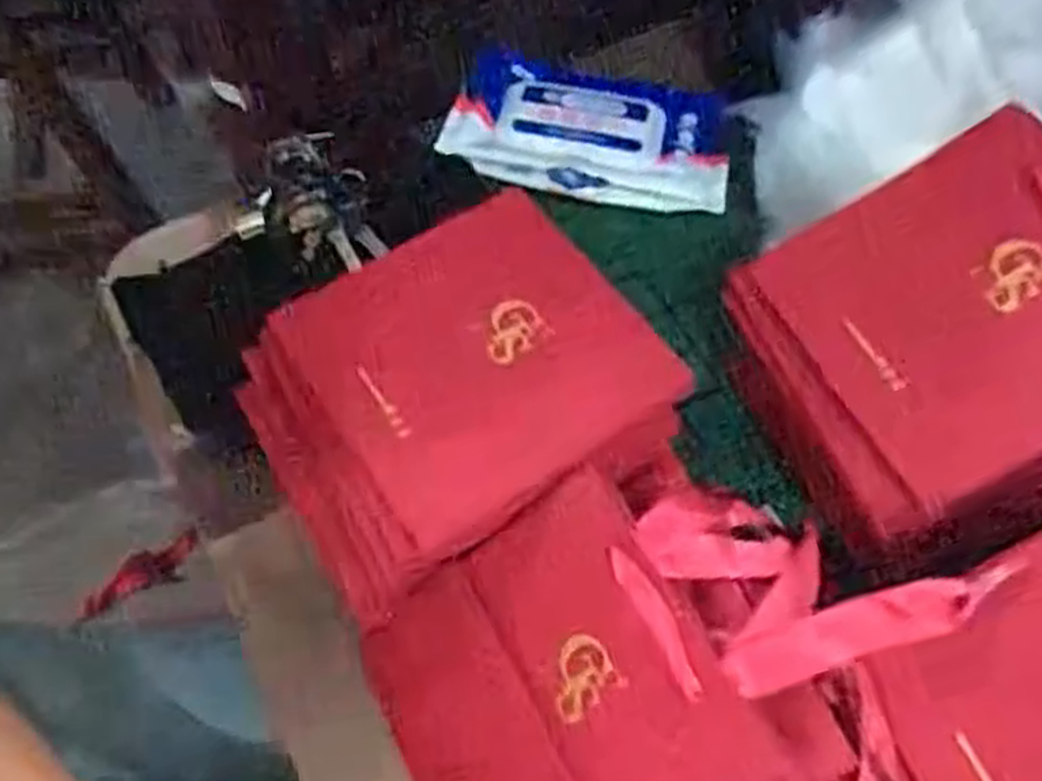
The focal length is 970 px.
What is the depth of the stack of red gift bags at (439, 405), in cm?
44.2
